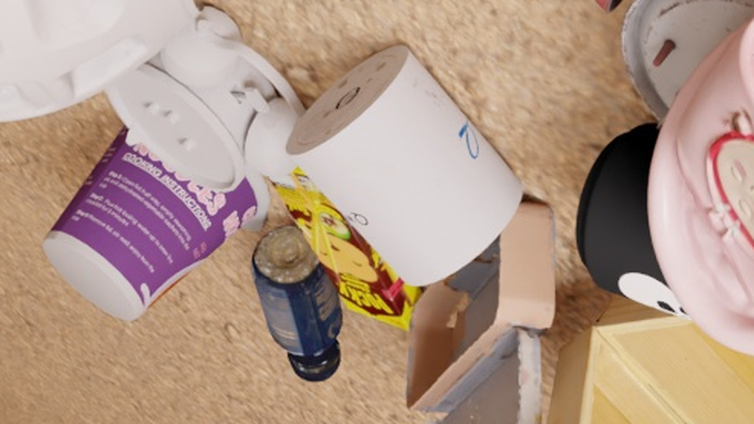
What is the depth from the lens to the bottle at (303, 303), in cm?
102.1
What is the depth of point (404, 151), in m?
0.71
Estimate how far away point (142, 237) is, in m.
0.91
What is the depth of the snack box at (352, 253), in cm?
91.9
